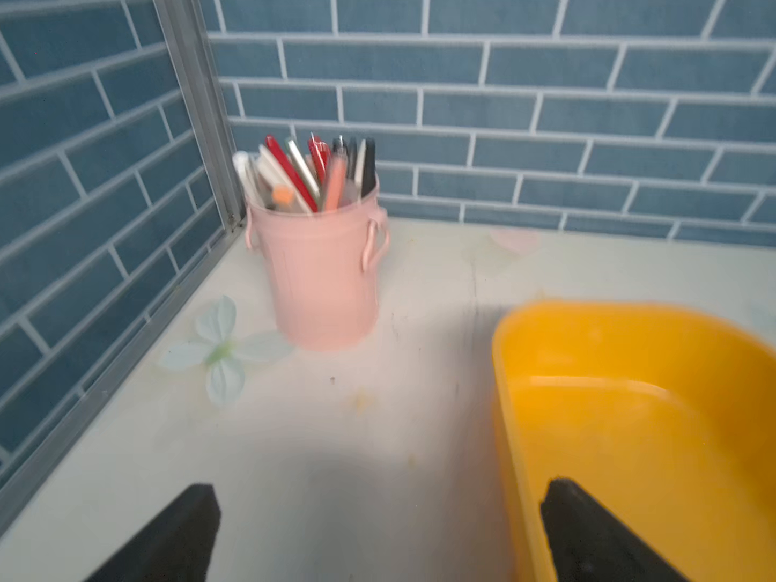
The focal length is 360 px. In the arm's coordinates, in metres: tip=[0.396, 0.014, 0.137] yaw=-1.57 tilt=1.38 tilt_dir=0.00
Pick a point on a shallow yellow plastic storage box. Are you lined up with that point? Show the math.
Shallow yellow plastic storage box: pixel (650, 404)
Spot straight below the gripper: below the picture
Error right in the picture ≈ 0.179 m
Error up in the picture ≈ 0.095 m
Picture right, in the arm's axes = (cos(yaw), sin(yaw)) = (cos(-1.57), sin(-1.57)) = (0.001, -1.000)
Picture up, in the arm's axes = (-sin(yaw), cos(yaw)) = (1.000, 0.001)
Move = error right * picture right + error up * picture up = 0.179 * (0.001, -1.000) + 0.095 * (1.000, 0.001) = (0.095, -0.179) m
Target = tip + move = (0.396, 0.014) + (0.095, -0.179) = (0.491, -0.165) m
Length of the move = sqrt(0.095^2 + (-0.179)^2) = 0.203 m
Lined up (within 0.02 m)? 0.203 >= 0.02, so no
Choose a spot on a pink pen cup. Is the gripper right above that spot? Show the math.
Pink pen cup: pixel (321, 252)
Spot straight below the gripper: below the picture
Error right in the picture ≈ -0.040 m
Error up in the picture ≈ 0.154 m
Picture right, in the arm's axes = (cos(yaw), sin(yaw)) = (cos(-1.57), sin(-1.57)) = (0.001, -1.000)
Picture up, in the arm's axes = (-sin(yaw), cos(yaw)) = (1.000, 0.001)
Move = error right * picture right + error up * picture up = -0.040 * (0.001, -1.000) + 0.154 * (1.000, 0.001) = (0.154, 0.040) m
Target = tip + move = (0.396, 0.014) + (0.154, 0.040) = (0.550, 0.054) m
Length of the move = sqrt(0.154^2 + 0.040^2) = 0.159 m
Lined up (within 0.02 m)? 0.159 >= 0.02, so no
